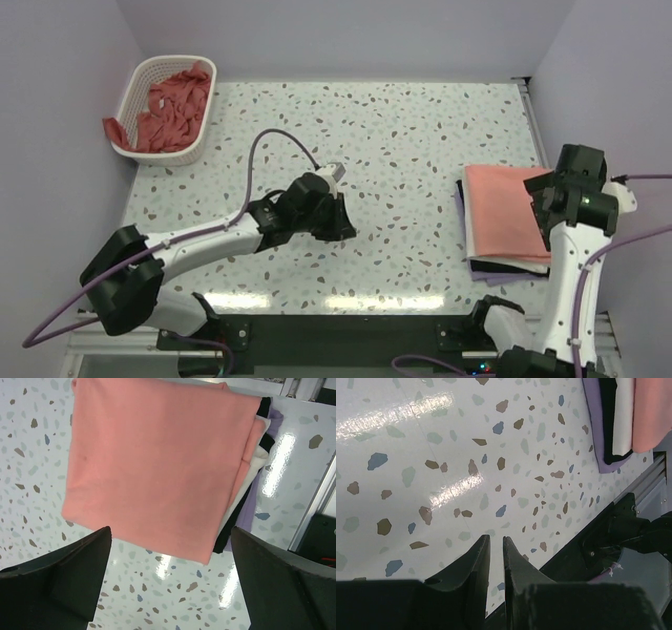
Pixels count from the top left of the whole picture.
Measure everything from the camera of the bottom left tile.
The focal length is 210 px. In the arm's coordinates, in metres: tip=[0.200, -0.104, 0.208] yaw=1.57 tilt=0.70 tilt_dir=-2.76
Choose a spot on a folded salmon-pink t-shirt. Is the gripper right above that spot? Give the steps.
Folded salmon-pink t-shirt: pixel (157, 467)
Going straight down, the gripper lands at: (201, 498)
Error right in the image ~ -0.059 m
Error up in the image ~ 0.039 m
Image right, in the arm's axes = (cos(yaw), sin(yaw)) = (cos(1.57), sin(1.57)) = (0.001, 1.000)
Image up, in the arm's axes = (-sin(yaw), cos(yaw)) = (-1.000, 0.001)
Move = error right * image right + error up * image up = -0.059 * (0.001, 1.000) + 0.039 * (-1.000, 0.001) = (-0.039, -0.059) m
New position = tip + move = (0.200, -0.104) + (-0.039, -0.059) = (0.161, -0.163) m
Distance to move = sqrt((-0.039)**2 + (-0.059)**2) = 0.071 m
Lined up (within 0.02 m)? 0.071 >= 0.02, so no
